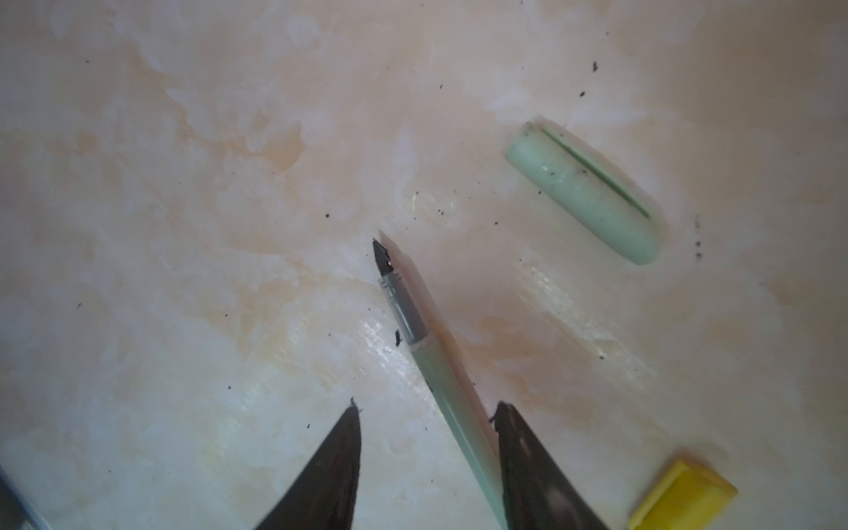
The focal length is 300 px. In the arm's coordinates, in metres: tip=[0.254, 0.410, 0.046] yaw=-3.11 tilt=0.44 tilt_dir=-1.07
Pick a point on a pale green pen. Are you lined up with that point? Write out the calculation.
Pale green pen: pixel (436, 367)
Where the gripper would land: (435, 388)
Error right in the image: about 0.000 m
Error up in the image: about 0.008 m
Image right, in the arm's axes = (cos(yaw), sin(yaw)) = (cos(-3.11), sin(-3.11)) = (-1.000, -0.032)
Image up, in the arm's axes = (-sin(yaw), cos(yaw)) = (0.032, -1.000)
Move = error right * image right + error up * image up = 0.000 * (-1.000, -0.032) + 0.008 * (0.032, -1.000) = (0.000, -0.008) m
Target = tip + move = (0.254, 0.410) + (0.000, -0.008) = (0.254, 0.402) m
Distance to move = sqrt(0.000^2 + (-0.008)^2) = 0.008 m
Lined up (within 0.02 m)? 0.008 < 0.02, so yes
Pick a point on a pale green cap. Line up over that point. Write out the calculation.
Pale green cap: pixel (585, 192)
Where the gripper would land: (435, 388)
Error right in the image: about 0.050 m
Error up in the image: about 0.067 m
Image right, in the arm's axes = (cos(yaw), sin(yaw)) = (cos(-3.11), sin(-3.11)) = (-1.000, -0.032)
Image up, in the arm's axes = (-sin(yaw), cos(yaw)) = (0.032, -1.000)
Move = error right * image right + error up * image up = 0.050 * (-1.000, -0.032) + 0.067 * (0.032, -1.000) = (-0.048, -0.069) m
Target = tip + move = (0.254, 0.410) + (-0.048, -0.069) = (0.206, 0.341) m
Distance to move = sqrt((-0.048)^2 + (-0.069)^2) = 0.084 m
Lined up already (within 0.02 m)? 0.084 >= 0.02, so no
